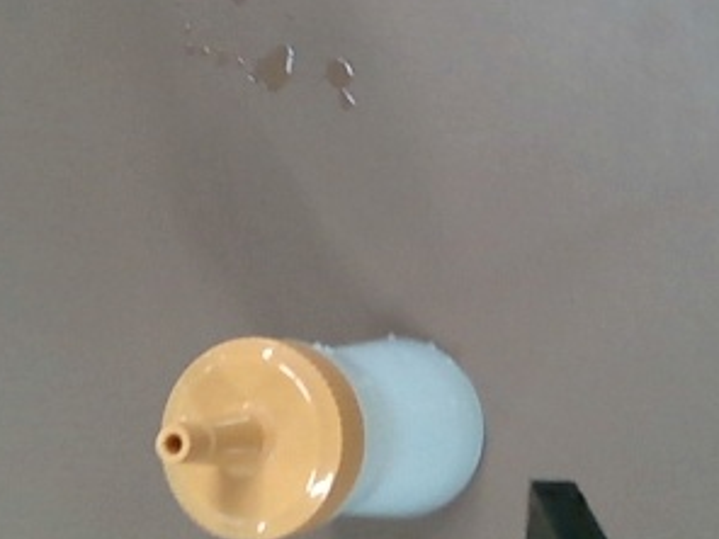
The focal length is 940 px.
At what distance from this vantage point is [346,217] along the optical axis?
1.391 feet

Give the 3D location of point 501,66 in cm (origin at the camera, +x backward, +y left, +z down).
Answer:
(-41.2, -6.3, -9.0)

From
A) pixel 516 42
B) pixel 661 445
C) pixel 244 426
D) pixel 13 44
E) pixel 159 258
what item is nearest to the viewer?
pixel 244 426

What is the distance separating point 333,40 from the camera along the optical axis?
43.7 centimetres

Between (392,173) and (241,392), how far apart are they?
189 mm

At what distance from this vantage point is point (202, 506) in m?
0.25

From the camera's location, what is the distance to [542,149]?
402 millimetres

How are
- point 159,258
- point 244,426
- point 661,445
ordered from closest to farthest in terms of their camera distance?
point 244,426
point 661,445
point 159,258

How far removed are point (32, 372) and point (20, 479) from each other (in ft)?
0.16

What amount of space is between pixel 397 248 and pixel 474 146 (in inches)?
2.21

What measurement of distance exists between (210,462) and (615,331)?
0.678 feet

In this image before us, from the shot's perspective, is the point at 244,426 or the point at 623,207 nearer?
the point at 244,426

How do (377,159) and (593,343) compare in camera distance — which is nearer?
(593,343)

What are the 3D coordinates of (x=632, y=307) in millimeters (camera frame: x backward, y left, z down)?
(-383, -109, 14)

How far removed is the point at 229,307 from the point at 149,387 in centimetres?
5.4

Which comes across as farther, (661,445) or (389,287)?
(389,287)

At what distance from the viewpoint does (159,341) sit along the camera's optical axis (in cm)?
44.3

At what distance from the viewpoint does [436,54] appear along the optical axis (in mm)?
422

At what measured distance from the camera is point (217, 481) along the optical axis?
24.7 centimetres

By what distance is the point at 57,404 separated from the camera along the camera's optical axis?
17.92 inches

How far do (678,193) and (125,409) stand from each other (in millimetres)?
264

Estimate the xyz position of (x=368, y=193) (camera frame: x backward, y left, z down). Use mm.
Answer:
(-422, -4, -35)

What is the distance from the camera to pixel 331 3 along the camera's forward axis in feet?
1.45
